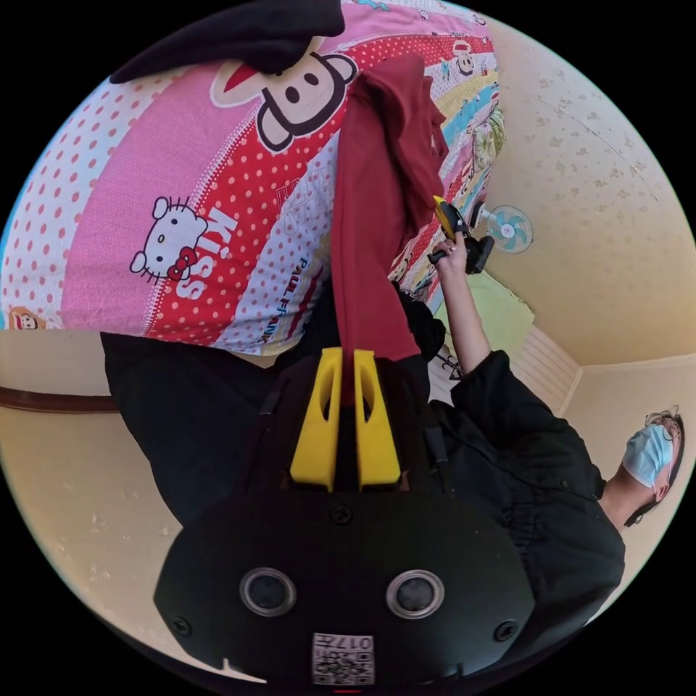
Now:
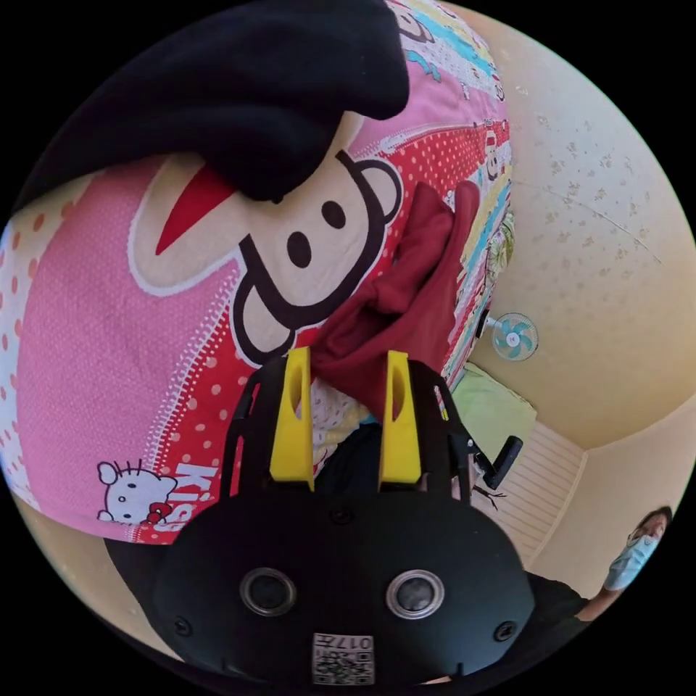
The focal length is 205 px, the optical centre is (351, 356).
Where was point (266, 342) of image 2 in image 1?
[274, 137]
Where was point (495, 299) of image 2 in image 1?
[490, 193]
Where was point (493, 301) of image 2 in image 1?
[488, 194]
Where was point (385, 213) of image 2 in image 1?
[344, 78]
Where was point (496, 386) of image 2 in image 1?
[494, 283]
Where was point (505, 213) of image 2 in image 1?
[493, 110]
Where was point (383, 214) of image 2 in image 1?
[343, 79]
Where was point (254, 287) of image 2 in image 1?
[268, 108]
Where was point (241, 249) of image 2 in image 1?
[262, 93]
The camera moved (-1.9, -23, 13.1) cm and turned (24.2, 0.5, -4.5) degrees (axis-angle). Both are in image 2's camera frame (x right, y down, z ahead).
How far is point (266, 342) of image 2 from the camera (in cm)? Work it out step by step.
Match in image 1: (274, 137)
Lens distortion: too large to triangulate
Depth by eye ~ 18.8 cm
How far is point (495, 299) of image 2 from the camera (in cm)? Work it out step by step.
Match in image 1: (490, 193)
Lens distortion: too large to triangulate
Depth by eye ~ 177.8 cm
